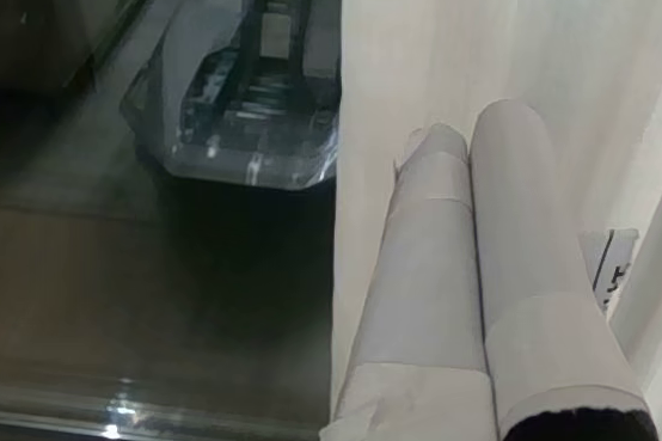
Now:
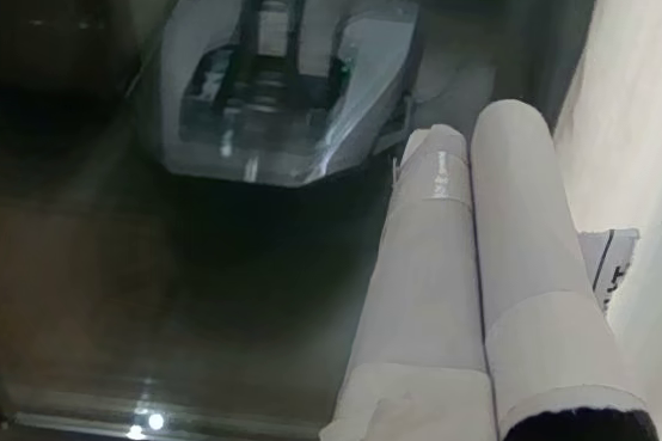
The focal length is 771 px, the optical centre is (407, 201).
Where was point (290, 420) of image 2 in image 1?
[206, 418]
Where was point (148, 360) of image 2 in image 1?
[57, 354]
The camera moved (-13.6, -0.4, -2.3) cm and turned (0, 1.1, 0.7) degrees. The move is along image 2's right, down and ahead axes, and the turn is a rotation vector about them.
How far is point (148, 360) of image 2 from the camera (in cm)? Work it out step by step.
Same point in image 1: (57, 354)
Lens distortion: small
With the camera's turn undone = (57, 354) rotated by (0, -1.1, -0.7) degrees = (41, 360)
Parallax in x = 41 − 148 = -107 px
Pixels from centre = 41 − 407 = -366 px
Depth = (focal length × move right − pixels from centre × move ahead) ÷ parallax = (771 × (-13.6) − (-366) × (-2.3)) ÷ (-107) = (-10485.6 − 841.8) ÷ (-107) = -11327.4 ÷ (-107) = 105.9 cm
